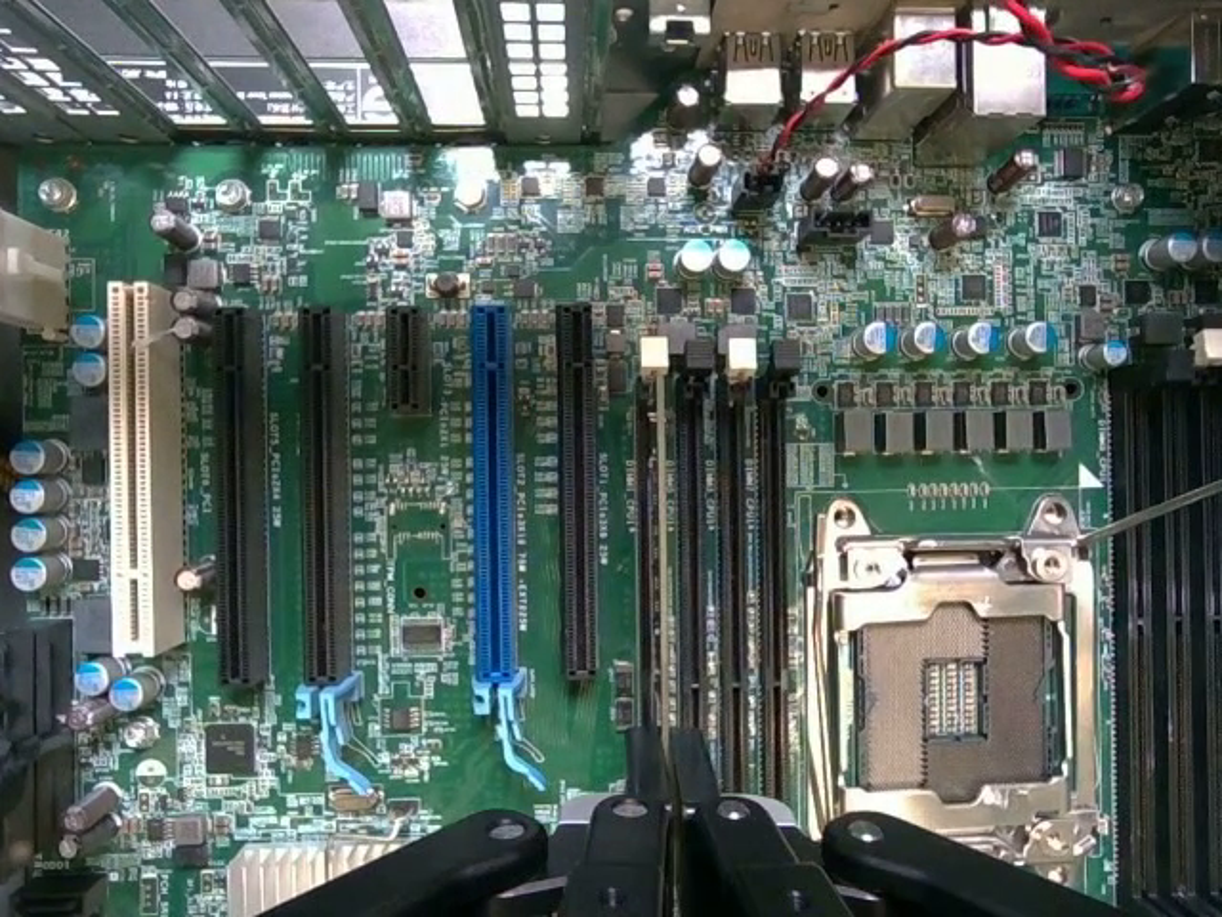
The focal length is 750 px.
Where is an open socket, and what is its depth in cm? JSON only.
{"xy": [949, 669], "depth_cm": 19.1}
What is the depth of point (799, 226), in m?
0.191
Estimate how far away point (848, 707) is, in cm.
19.0
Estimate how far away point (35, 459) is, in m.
0.175
